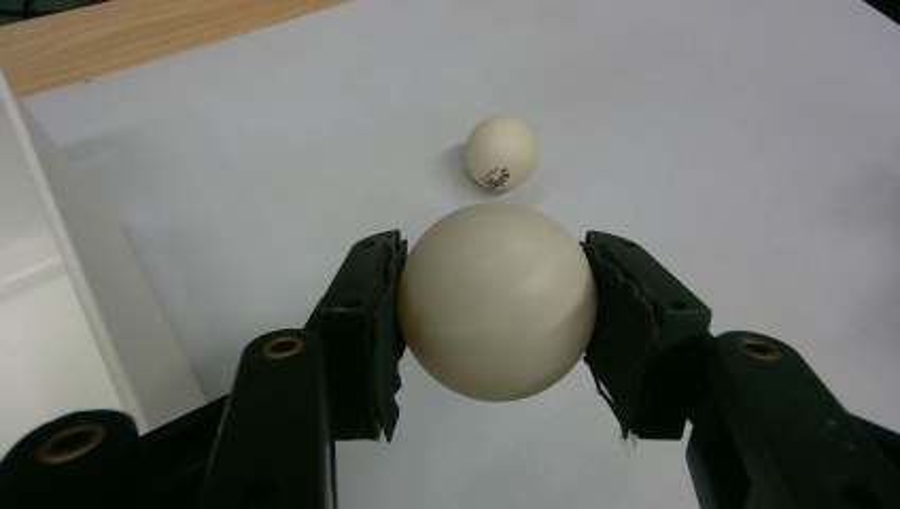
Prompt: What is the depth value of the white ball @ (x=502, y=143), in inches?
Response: About 9.4 inches.

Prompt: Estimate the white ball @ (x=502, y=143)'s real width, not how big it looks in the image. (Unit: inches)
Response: Around 1.5 inches across.

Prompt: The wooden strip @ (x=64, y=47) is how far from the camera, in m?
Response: It's about 0.300 metres away.

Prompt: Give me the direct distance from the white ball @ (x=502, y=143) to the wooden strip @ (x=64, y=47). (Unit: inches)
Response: About 11.7 inches.

